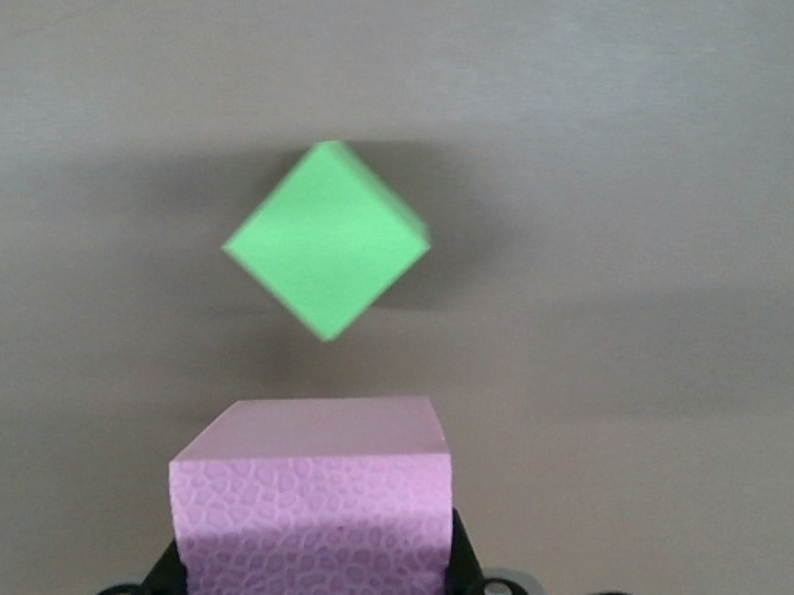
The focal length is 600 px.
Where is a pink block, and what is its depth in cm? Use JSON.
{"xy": [310, 504], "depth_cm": 12.6}
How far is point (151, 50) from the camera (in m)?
0.290
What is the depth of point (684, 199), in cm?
28.3
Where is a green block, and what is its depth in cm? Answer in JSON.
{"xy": [332, 236], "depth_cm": 25.0}
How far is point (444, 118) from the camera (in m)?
0.284
